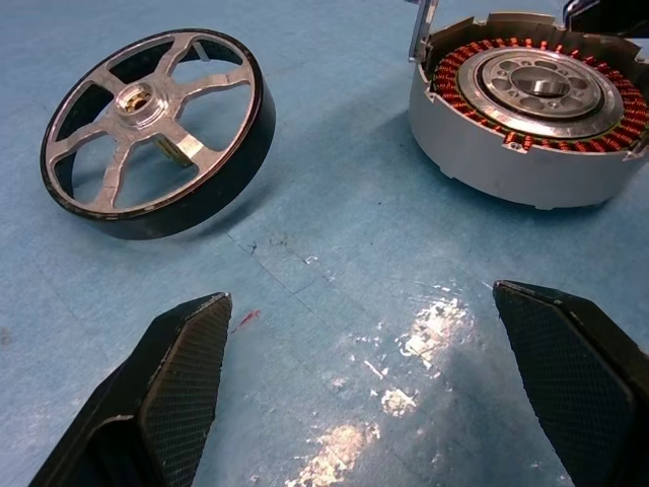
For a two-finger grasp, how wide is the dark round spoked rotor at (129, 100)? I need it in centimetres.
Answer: 7.6 cm
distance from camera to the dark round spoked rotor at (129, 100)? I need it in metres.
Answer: 0.128 m
